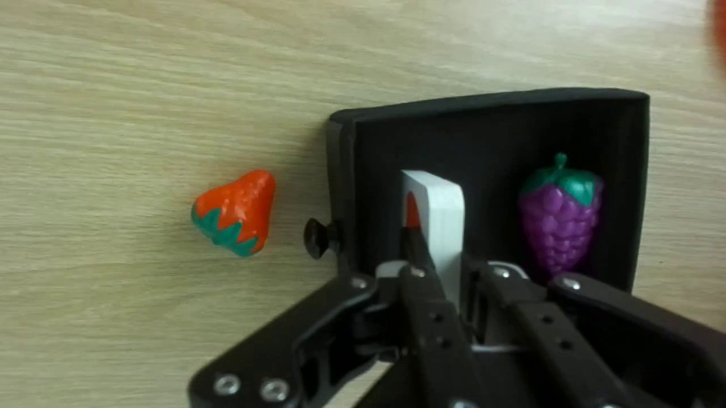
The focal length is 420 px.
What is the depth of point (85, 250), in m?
0.243
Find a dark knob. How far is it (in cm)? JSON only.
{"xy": [316, 238], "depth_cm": 23.1}
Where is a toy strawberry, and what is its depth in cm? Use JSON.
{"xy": [240, 210], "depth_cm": 22.2}
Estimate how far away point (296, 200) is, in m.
0.262
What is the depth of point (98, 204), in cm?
23.8
